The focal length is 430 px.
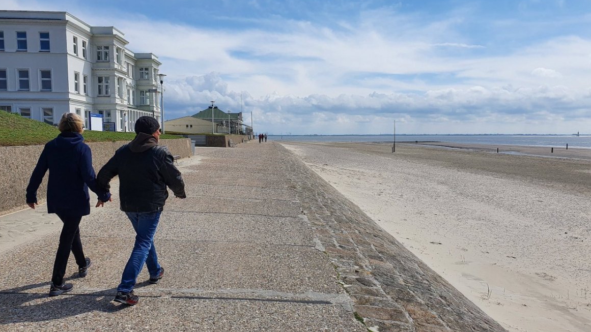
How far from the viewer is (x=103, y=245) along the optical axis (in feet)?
19.2

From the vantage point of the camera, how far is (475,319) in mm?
5067

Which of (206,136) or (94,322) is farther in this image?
(206,136)

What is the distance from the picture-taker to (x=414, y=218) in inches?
479

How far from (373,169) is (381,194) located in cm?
1104

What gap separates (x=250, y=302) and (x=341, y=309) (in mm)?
863

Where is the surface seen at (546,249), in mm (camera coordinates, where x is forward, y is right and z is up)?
(9209, 5409, -1811)

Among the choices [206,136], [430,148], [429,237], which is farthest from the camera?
[430,148]

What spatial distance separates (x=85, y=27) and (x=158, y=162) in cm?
3743

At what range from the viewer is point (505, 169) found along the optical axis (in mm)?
29360

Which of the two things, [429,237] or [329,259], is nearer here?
[329,259]

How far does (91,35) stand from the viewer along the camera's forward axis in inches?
1455

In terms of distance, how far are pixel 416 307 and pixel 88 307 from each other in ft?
10.6

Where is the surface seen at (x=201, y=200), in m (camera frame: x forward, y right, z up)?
(9.88, -2.16, -0.79)

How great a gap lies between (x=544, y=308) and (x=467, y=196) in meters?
10.5

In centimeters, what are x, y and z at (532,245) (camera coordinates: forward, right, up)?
(960, 533, -178)

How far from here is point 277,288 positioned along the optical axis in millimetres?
4473

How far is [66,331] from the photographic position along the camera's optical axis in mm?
3402

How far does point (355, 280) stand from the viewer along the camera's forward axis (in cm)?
489

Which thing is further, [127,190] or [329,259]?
[329,259]

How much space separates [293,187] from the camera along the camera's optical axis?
510 inches

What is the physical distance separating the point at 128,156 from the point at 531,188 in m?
19.1

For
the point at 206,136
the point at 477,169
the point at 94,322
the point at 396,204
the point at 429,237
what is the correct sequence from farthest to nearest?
the point at 206,136 > the point at 477,169 > the point at 396,204 > the point at 429,237 > the point at 94,322
